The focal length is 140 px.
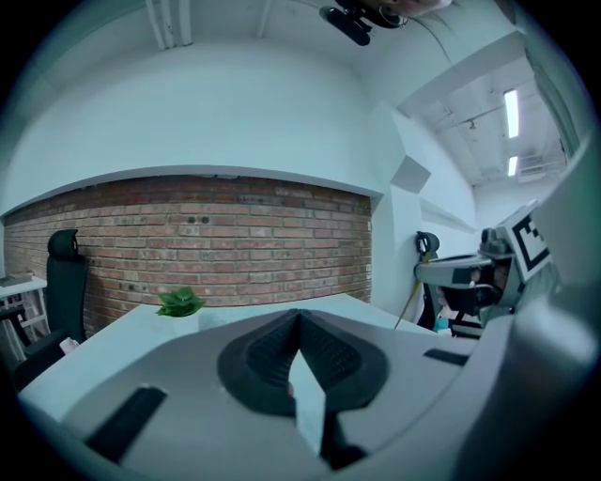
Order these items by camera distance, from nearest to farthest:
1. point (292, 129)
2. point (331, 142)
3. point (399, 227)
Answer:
1. point (292, 129)
2. point (331, 142)
3. point (399, 227)

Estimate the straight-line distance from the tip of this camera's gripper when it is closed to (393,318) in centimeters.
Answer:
61.7

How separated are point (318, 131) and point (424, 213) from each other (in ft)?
4.859

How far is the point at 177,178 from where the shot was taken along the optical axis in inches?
22.03

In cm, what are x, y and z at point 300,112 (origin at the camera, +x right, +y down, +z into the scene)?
(0.2, -75.2, 66.1)

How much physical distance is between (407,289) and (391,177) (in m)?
0.777

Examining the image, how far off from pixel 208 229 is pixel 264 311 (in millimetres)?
477

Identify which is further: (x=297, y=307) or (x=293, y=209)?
(x=293, y=209)

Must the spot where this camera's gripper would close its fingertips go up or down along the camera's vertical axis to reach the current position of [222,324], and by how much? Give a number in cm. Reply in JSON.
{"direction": "down", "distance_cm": 27.8}

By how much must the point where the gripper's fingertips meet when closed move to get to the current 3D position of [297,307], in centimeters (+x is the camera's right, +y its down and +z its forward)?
(-2.0, 28.5, 55.7)

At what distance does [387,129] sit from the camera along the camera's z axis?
73.0cm

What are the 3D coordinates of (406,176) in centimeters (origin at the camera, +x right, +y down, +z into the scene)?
(71.9, -43.4, 77.4)

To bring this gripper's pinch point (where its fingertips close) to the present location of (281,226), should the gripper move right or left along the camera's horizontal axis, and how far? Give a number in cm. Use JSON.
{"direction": "left", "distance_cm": 10.6}

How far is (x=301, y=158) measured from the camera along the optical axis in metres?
0.653

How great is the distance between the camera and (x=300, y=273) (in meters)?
0.771

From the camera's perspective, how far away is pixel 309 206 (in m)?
0.807

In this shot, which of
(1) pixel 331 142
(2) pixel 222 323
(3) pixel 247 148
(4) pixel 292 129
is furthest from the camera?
(1) pixel 331 142

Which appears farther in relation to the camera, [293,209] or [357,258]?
[357,258]

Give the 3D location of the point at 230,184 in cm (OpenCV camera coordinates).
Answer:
(-35.7, -28.8, 66.0)

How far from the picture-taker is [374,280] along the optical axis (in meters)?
0.940

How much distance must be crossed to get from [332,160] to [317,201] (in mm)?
253

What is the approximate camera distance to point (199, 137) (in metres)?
0.485

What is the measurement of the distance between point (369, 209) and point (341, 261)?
0.460 m

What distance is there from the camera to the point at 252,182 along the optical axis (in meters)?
0.699

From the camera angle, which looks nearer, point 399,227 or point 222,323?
point 222,323

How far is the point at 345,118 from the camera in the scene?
0.778 m

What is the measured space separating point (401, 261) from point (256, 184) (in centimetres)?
100.3
